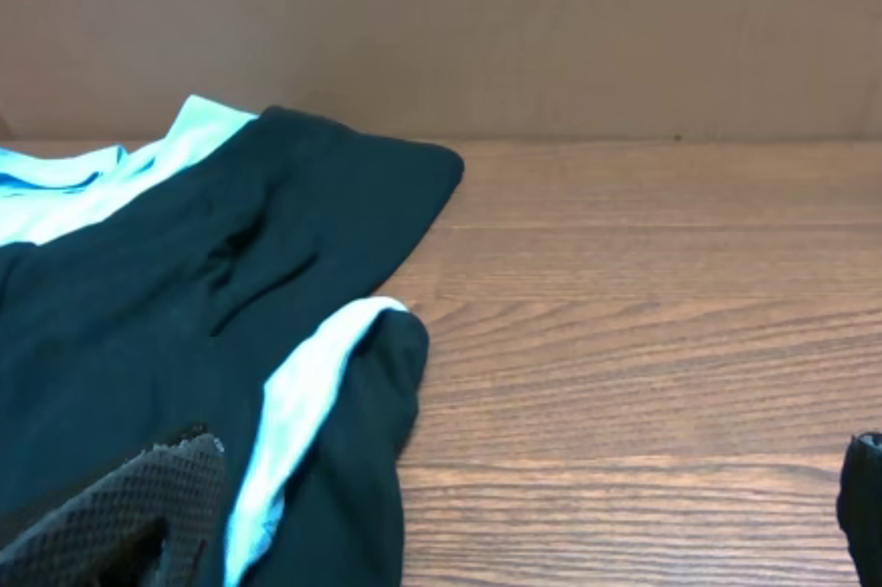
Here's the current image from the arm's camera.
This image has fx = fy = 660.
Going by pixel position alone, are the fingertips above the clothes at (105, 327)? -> no
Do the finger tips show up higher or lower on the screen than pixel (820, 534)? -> higher
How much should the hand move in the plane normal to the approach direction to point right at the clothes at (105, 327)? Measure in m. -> 0.212m left, 0.115m down
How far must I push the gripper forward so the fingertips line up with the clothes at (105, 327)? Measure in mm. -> 196mm
